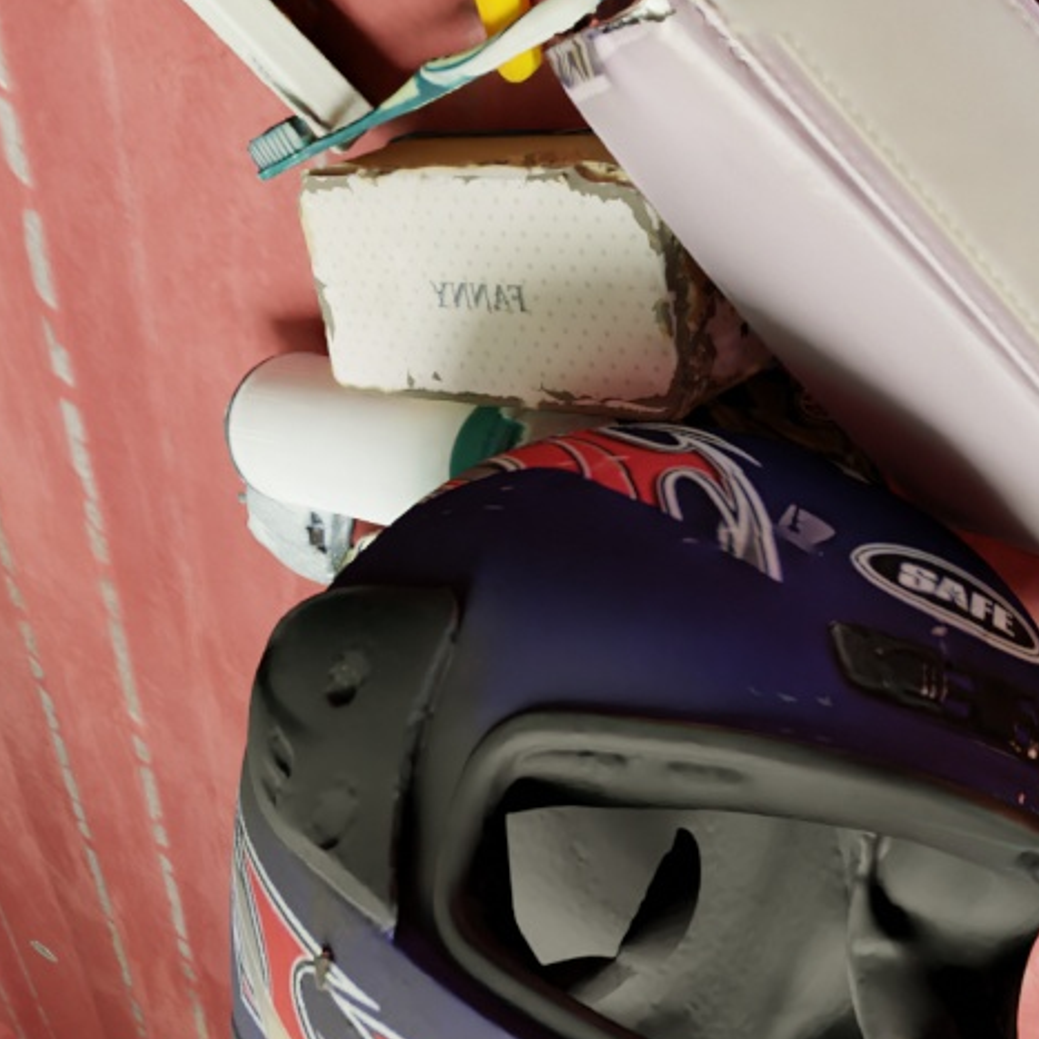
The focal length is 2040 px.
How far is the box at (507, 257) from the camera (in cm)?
69.2
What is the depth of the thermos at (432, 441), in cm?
80.2
